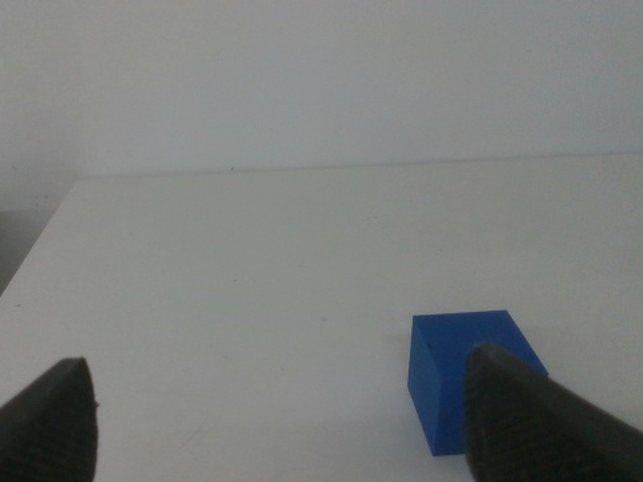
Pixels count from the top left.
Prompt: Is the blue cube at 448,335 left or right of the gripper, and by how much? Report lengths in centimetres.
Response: 8.8 cm to the right.

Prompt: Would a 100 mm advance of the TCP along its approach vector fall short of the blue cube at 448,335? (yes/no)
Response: Yes.

